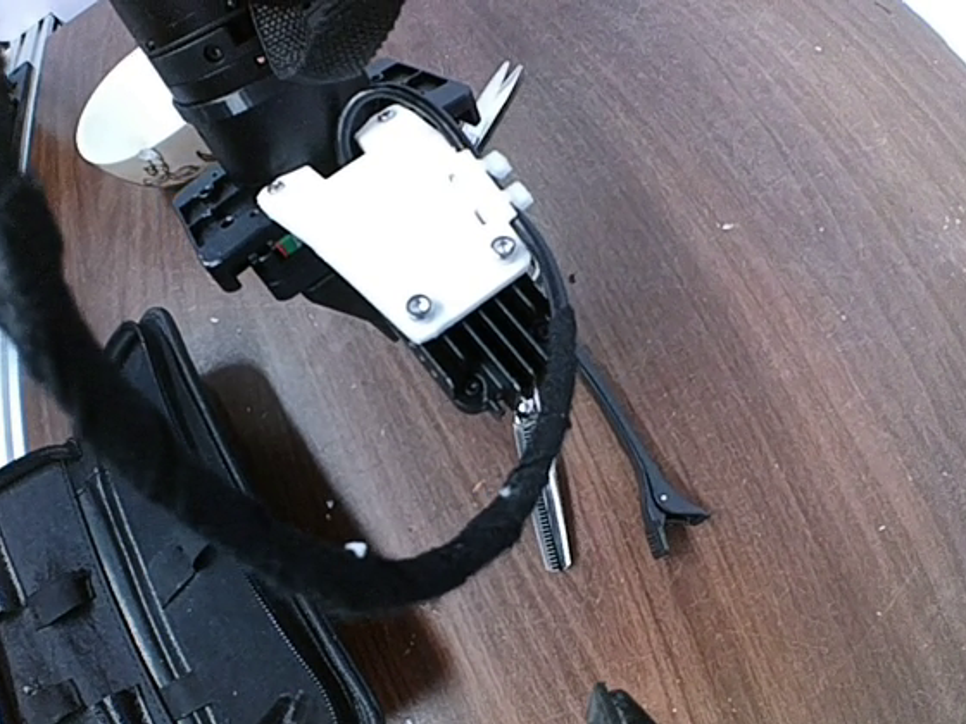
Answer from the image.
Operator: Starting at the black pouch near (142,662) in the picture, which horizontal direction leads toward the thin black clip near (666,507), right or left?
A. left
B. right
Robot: B
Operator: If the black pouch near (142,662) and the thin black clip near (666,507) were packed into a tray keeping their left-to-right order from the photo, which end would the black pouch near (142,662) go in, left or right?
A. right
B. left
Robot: B
